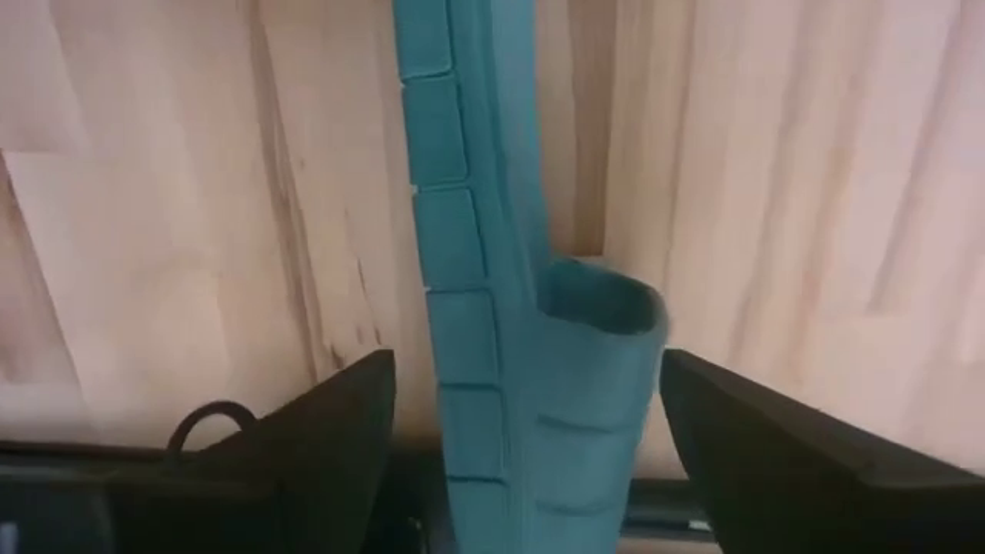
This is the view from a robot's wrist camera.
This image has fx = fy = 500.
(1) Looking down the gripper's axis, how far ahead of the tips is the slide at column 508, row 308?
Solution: About 25 millimetres.
